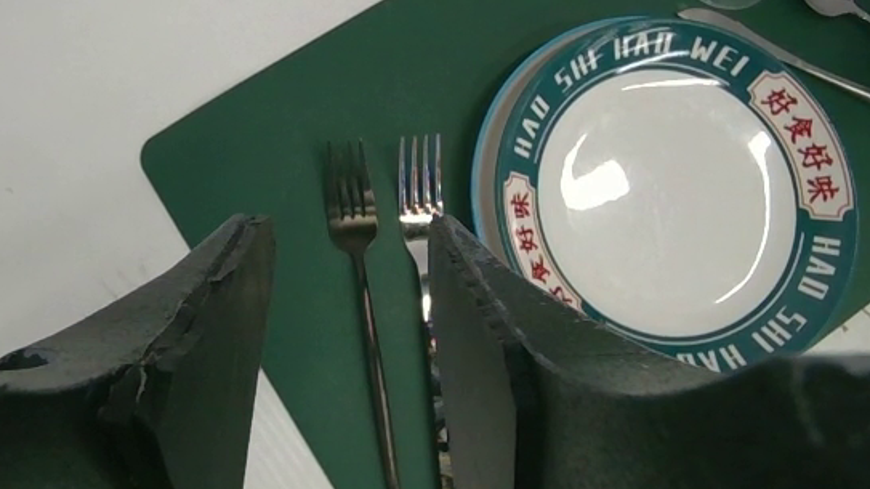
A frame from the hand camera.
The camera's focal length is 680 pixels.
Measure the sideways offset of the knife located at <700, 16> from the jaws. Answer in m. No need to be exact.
Probably 0.22m right.

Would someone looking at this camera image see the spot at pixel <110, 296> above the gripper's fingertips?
No.

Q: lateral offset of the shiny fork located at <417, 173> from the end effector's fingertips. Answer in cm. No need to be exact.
4cm right, more or less.

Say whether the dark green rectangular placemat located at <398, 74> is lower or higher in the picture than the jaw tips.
The dark green rectangular placemat located at <398, 74> is higher in the picture.

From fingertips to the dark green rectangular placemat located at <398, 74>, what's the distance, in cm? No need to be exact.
Distance is 27cm.

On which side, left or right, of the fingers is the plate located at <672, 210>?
Right!

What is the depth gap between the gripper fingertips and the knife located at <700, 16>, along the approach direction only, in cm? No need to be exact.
I'd say 26cm.

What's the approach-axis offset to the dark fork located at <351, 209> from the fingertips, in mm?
I'd say 153mm.

